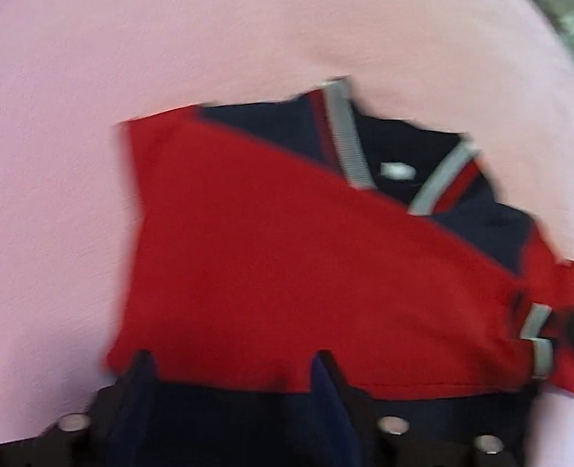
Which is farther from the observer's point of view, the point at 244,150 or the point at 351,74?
the point at 351,74

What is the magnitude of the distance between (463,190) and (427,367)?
11.1cm

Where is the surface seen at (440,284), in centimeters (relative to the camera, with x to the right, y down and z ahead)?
(7.8, 2.4, 15.9)

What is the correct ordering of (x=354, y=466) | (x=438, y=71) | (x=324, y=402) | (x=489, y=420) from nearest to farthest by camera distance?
(x=354, y=466) → (x=324, y=402) → (x=489, y=420) → (x=438, y=71)

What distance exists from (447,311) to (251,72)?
0.537 feet

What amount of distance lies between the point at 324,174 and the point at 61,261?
0.123 meters

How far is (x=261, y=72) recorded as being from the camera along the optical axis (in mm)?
183

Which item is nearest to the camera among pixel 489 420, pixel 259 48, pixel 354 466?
pixel 354 466

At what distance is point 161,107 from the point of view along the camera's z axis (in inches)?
6.19

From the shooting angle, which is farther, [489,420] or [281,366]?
[489,420]

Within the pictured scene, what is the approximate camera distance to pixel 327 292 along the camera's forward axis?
13.9cm

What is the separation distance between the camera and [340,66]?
205 mm

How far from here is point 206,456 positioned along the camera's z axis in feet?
0.355

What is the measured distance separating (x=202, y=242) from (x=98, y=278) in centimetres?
4.6

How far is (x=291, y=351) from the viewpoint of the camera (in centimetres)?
12.8

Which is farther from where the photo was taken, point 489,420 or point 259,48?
point 259,48

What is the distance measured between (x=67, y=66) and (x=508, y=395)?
0.318 m

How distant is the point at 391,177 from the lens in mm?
173

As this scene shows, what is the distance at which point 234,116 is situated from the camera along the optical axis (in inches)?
6.27

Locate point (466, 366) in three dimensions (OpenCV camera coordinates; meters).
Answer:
(0.096, 0.064, 0.150)

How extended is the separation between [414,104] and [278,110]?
109mm

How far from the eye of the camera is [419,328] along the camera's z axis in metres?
0.148

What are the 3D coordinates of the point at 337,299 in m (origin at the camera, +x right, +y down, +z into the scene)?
(0.022, 0.027, 0.140)
